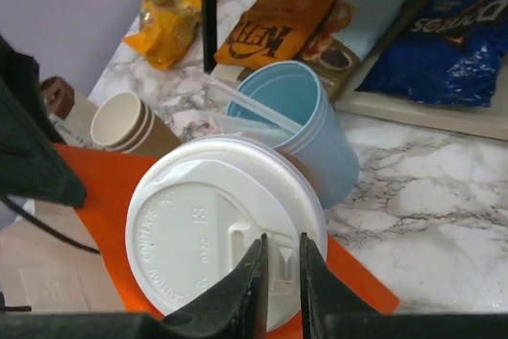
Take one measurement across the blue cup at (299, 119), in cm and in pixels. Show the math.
True size ≈ 17.9 cm
Endpoints: (267, 66), (347, 195)
Apparent size = √((347 − 267)² + (195 − 66)²) = 152 px
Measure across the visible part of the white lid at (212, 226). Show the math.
True size ≈ 8.4 cm
Endpoints: (128, 214), (325, 244)
Apparent size = √((325 − 128)² + (244 − 214)²) = 199 px
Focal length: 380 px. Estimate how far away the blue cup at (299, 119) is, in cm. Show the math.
Distance from the camera = focal length × true size / apparent size = 380 × 17.9 / 152 = 44.7 cm
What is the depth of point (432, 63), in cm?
40.2
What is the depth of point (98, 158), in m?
0.237
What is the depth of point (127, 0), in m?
0.855
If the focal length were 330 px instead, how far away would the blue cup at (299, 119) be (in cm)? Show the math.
Distance from the camera = focal length × true size / apparent size = 330 × 17.9 / 152 = 38.9 cm
